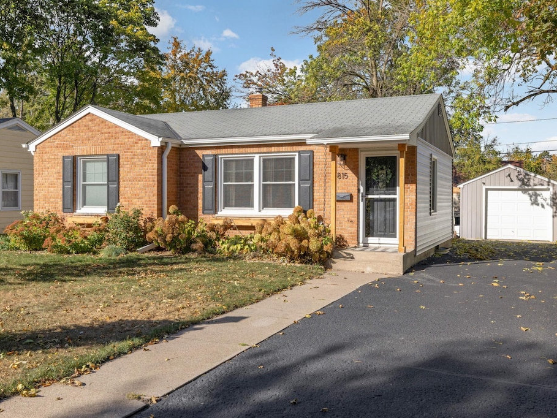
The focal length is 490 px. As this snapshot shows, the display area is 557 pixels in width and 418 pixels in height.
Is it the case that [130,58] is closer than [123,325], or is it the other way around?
[123,325]

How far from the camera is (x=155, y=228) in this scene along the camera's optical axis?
1266cm

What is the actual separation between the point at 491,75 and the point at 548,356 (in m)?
16.2

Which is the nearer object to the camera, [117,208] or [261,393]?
[261,393]

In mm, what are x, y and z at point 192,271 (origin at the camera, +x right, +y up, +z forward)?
(-1751, -1281, 10033)

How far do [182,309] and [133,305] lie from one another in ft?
2.58

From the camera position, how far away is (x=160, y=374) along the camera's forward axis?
4.49 meters

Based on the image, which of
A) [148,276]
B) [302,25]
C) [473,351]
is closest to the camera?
[473,351]

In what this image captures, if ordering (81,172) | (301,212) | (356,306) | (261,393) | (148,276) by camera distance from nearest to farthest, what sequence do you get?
(261,393), (356,306), (148,276), (301,212), (81,172)

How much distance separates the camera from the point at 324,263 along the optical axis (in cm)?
1130

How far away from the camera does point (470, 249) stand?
50.9 ft

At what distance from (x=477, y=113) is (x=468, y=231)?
215 inches

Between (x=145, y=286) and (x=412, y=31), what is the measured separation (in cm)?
2100

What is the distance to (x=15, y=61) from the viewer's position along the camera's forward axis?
25.9 metres

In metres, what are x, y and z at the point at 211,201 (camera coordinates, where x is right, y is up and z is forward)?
(-1.86, 0.21, 13.56)

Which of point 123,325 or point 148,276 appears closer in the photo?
point 123,325

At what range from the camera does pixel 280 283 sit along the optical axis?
29.5ft

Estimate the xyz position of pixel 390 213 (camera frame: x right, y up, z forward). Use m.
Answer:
(2.76, -0.11, 12.16)

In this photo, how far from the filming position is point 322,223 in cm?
1237

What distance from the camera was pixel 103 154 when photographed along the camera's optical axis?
14.1m

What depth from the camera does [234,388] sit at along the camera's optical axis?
427 cm

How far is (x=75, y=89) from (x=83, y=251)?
762 inches

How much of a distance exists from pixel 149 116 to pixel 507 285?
12.7m
